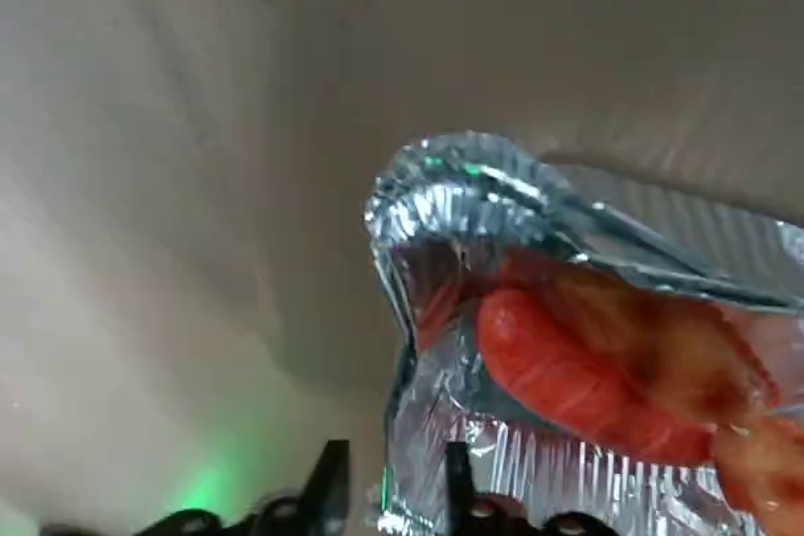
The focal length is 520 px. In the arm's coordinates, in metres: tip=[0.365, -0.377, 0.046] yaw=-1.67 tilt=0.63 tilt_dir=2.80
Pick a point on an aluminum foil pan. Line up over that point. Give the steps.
Aluminum foil pan: pixel (456, 200)
Where the gripper would land: (400, 460)
Error right in the image ≈ 0.014 m
Error up in the image ≈ 0.089 m
Image right, in the arm's axes = (cos(yaw), sin(yaw)) = (cos(-1.67), sin(-1.67)) = (-0.099, -0.995)
Image up, in the arm's axes = (-sin(yaw), cos(yaw)) = (0.995, -0.099)
Move = error right × image right + error up × image up = 0.014 × (-0.099, -0.995) + 0.089 × (0.995, -0.099) = (0.087, -0.023) m
Goal = tip + move = (0.365, -0.377) + (0.087, -0.023) = (0.452, -0.400) m
Distance to move = √(0.087² + (-0.023)²) = 0.090 m
Already lined up (within 0.02 m)? 0.090 ≥ 0.02, so no
